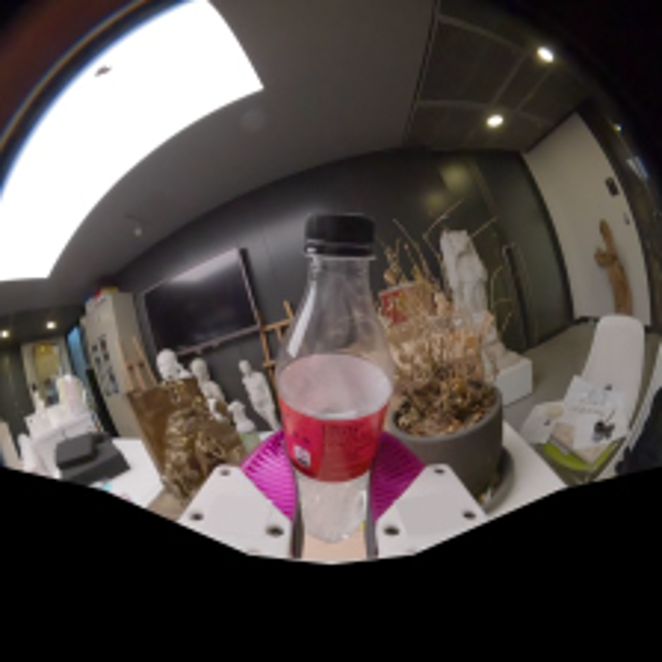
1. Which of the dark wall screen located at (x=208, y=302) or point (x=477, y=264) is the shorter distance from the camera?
point (x=477, y=264)
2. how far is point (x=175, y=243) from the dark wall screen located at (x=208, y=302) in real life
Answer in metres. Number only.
0.96
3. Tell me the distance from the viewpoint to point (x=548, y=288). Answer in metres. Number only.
2.42
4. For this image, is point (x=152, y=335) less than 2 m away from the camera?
No.
